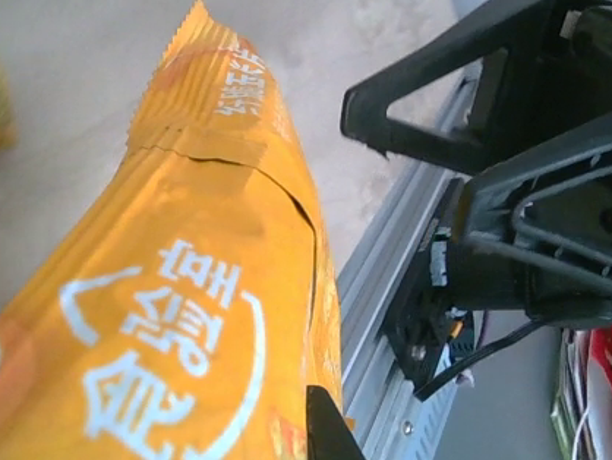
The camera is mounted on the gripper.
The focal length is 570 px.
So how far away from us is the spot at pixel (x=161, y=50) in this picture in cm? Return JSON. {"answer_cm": 24}
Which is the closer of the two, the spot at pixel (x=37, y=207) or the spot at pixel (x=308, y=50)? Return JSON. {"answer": "spot at pixel (x=37, y=207)"}
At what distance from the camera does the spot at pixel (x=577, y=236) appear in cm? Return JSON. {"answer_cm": 14}
